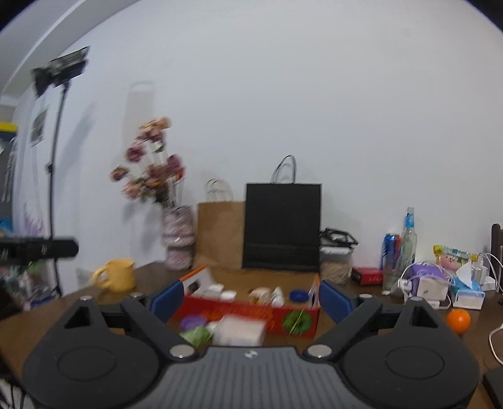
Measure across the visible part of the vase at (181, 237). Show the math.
Actual size ≈ 12.6 cm
Edges: (162, 239), (195, 237)
Apparent size = √((195 - 162)² + (239 - 237)²) = 33 px
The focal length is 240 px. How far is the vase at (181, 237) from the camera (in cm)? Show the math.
Distance from the camera = focal length · actual size / apparent size = 240 · 12.6 / 33 = 91.6 cm
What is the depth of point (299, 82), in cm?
77.9
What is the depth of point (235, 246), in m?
0.823
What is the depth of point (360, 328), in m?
0.066
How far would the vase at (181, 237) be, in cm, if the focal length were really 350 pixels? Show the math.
Distance from the camera = focal length · actual size / apparent size = 350 · 12.6 / 33 = 133.6 cm
